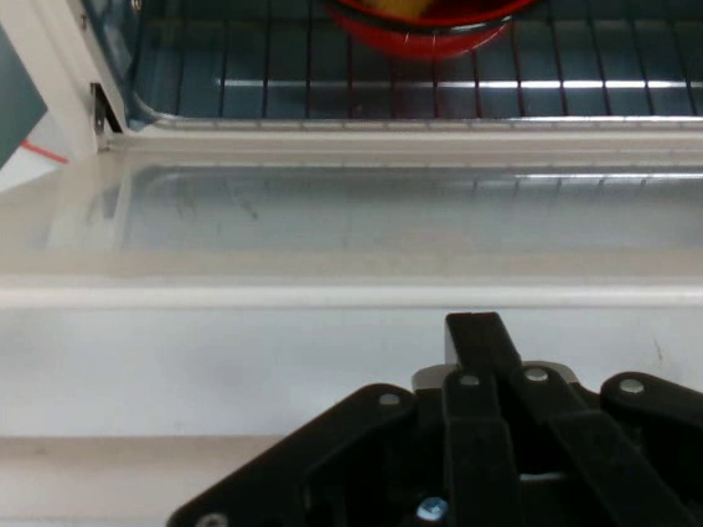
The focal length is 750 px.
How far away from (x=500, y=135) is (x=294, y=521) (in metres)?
0.325

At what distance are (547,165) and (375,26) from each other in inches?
4.55

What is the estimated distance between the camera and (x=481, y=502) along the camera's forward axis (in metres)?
0.103

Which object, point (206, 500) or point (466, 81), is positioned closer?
point (206, 500)

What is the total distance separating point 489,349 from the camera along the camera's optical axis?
166 mm

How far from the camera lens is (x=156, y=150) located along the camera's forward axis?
0.412 m

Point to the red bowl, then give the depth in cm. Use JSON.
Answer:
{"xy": [437, 25], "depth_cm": 35.2}

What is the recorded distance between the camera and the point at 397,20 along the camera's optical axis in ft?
1.172

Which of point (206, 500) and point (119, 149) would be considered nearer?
point (206, 500)

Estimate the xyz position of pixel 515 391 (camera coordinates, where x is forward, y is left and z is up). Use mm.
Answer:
(142, -31, -24)

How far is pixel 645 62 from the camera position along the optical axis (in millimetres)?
454

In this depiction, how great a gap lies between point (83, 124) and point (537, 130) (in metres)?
0.239

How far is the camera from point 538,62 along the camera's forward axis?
0.458 m

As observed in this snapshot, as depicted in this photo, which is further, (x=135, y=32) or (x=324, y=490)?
(x=135, y=32)

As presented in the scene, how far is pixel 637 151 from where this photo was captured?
397 millimetres

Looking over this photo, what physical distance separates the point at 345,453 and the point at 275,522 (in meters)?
0.021

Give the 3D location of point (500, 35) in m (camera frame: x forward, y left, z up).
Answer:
(0.468, -0.092, 0.142)

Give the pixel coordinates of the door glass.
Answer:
(399,211)

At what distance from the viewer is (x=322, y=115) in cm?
44.9
